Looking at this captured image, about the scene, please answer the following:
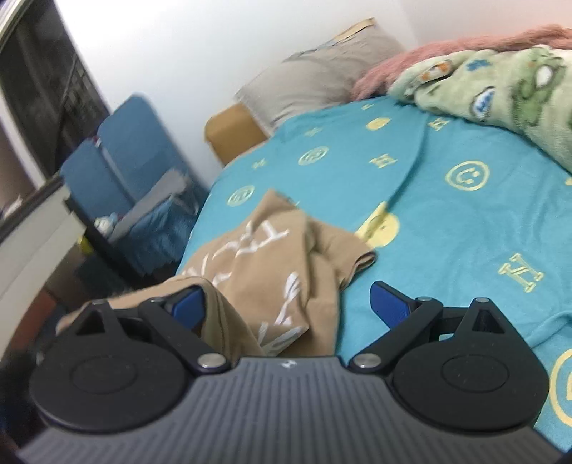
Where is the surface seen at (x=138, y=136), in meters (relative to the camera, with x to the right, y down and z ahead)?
(-0.758, -0.427, 1.116)

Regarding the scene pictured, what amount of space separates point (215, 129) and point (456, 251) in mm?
1034

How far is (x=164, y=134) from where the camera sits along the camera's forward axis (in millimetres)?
1144

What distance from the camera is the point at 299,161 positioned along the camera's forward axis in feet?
2.106

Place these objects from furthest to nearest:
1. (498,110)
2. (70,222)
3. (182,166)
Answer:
(182,166) > (70,222) > (498,110)

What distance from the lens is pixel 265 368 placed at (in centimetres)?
5.4

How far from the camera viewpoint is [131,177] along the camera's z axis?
1199mm

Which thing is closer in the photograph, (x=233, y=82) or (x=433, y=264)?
(x=433, y=264)

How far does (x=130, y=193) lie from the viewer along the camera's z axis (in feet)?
4.115

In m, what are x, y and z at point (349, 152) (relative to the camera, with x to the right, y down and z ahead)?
(0.129, -0.151, 0.557)

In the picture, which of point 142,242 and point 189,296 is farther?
point 142,242

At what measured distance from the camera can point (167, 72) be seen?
100.4cm

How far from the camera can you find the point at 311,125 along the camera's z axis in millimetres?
808

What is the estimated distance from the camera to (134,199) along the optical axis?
1277mm

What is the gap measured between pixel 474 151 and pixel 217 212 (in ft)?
1.901

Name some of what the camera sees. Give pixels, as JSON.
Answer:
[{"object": "crumpled tan garment", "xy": [279, 264]}, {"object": "green cartoon blanket", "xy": [501, 86]}]

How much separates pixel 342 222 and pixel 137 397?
0.358m

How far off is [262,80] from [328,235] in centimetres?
84.2
